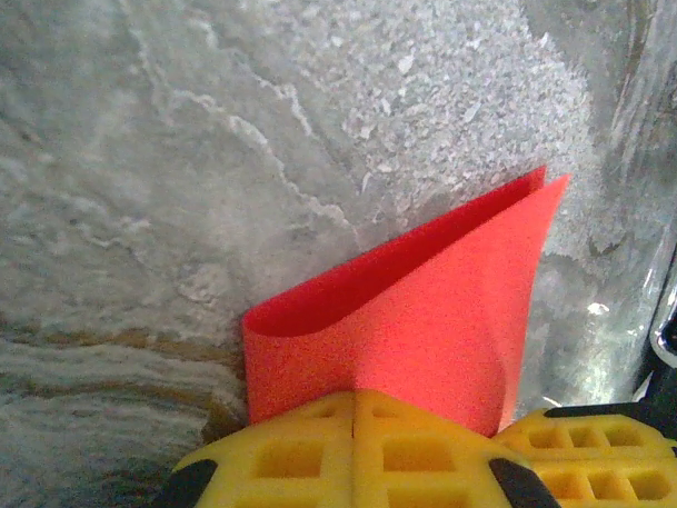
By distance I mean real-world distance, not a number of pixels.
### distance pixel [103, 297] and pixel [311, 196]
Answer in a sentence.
From pixel [103, 297] to pixel [311, 196] it is 1.3 inches.

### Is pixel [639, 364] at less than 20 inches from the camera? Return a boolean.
True

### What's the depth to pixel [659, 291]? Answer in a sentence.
The range from the camera to pixel [659, 291] is 11.0 inches.

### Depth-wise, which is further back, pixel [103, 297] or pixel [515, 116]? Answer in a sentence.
Between pixel [103, 297] and pixel [515, 116], the object deeper in the scene is pixel [515, 116].

